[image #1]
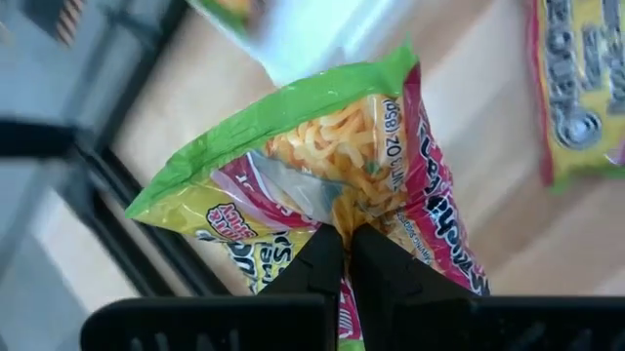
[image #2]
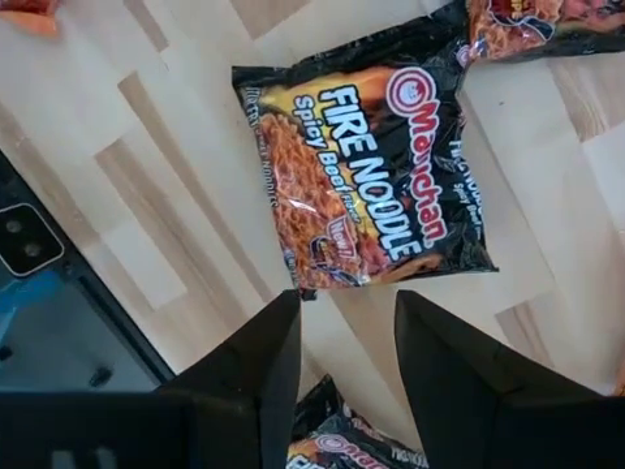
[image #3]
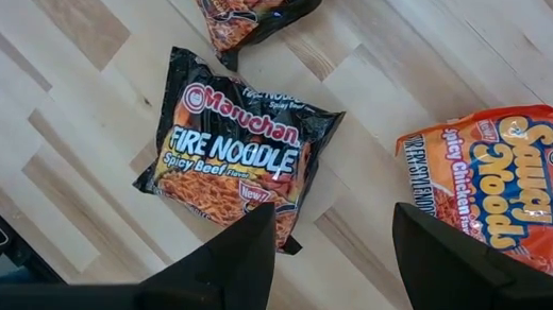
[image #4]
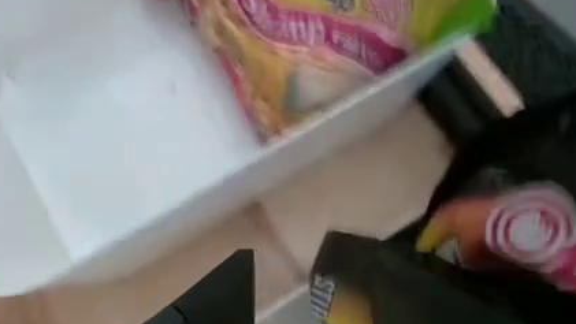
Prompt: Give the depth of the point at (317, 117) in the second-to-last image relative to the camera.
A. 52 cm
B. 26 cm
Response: B

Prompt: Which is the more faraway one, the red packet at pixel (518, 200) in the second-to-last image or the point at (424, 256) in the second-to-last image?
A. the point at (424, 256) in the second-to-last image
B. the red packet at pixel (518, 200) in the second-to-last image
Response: B

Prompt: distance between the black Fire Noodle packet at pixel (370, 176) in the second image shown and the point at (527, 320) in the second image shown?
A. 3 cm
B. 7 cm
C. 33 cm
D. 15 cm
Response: D

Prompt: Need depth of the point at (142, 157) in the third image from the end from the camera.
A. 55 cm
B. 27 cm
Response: B

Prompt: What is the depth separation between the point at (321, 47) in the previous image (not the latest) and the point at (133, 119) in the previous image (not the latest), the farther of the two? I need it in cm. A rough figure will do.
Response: 4 cm

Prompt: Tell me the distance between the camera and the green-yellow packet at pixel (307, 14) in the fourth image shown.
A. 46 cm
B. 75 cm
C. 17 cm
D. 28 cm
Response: C

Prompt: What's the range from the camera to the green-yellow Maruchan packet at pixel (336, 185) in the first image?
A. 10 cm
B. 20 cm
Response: A

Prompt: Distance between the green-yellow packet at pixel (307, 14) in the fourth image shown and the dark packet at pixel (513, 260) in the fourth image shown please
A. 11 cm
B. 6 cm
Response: A

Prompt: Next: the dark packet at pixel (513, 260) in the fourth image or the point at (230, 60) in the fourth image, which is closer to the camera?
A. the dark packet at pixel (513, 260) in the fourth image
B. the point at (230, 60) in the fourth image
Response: A

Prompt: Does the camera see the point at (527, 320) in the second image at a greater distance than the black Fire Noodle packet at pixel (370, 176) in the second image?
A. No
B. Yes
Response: B

